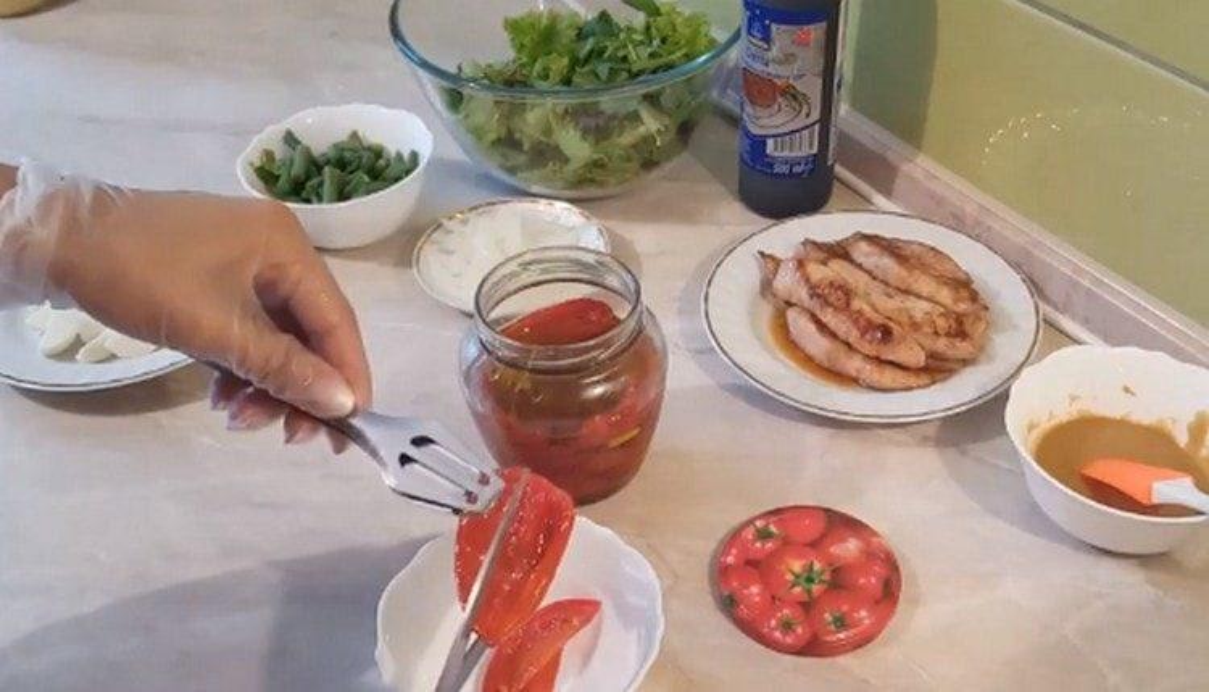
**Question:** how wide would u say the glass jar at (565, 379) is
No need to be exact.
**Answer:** 0.1 meters

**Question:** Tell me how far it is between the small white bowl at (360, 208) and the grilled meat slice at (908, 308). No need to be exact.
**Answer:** 0.4 meters

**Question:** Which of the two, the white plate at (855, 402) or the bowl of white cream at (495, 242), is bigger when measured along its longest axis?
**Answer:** the white plate

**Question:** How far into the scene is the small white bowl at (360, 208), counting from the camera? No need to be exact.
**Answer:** 1.4 meters

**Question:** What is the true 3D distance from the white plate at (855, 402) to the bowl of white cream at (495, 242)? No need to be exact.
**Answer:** 0.3 meters

